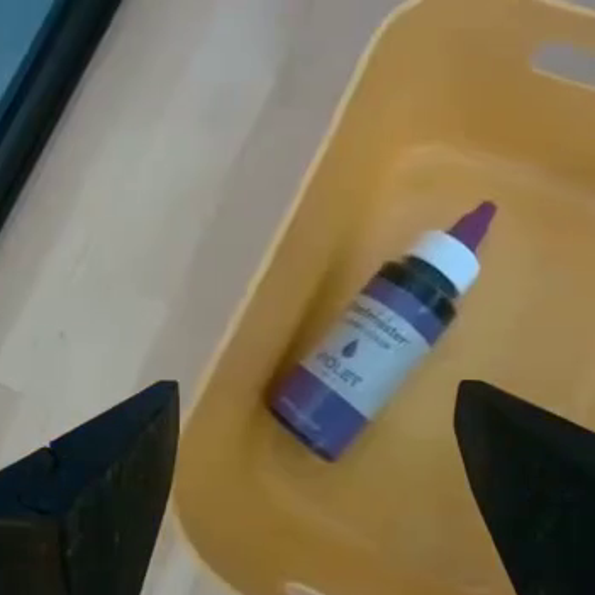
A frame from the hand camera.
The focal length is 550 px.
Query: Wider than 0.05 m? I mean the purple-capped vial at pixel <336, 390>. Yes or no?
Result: no
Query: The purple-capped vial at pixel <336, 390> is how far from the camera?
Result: Looks like 199 mm.
